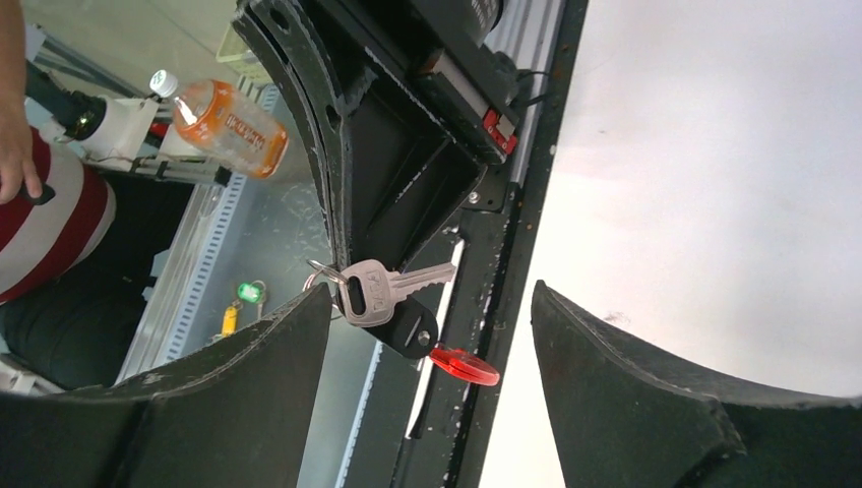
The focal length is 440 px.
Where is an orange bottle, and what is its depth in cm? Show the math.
Location: (229, 122)
Opposite edges: (195, 148), (239, 91)
Size in pixels = √((239 − 195)² + (148 − 91)²) = 72 px
Real size ≈ 10.0 cm
Depth = focal length × real size / size in pixels = 440 × 10.0 / 72 = 61.1 cm
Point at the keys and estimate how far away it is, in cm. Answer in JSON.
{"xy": [378, 288], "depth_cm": 17.3}
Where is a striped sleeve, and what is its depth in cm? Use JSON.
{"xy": [46, 219], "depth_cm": 76.7}
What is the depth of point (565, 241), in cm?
49.1
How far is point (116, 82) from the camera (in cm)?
161.5
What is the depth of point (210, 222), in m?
0.73
